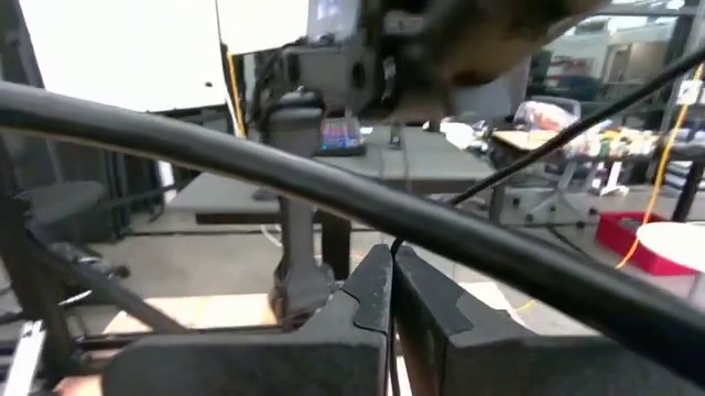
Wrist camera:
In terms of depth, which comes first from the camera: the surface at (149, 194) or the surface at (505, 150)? the surface at (505, 150)
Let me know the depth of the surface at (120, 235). 2.53 metres
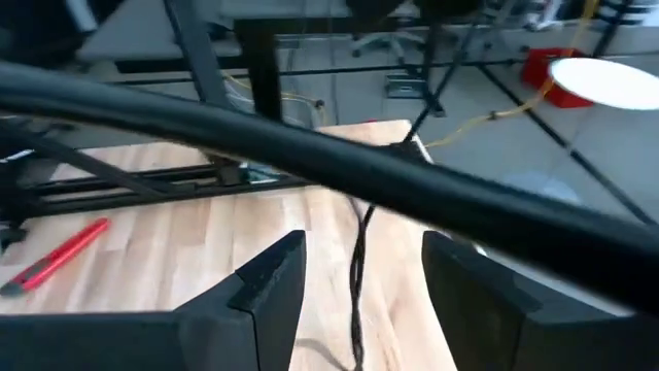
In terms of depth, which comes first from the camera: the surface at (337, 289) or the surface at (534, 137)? the surface at (337, 289)
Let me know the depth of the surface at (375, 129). 0.78 metres
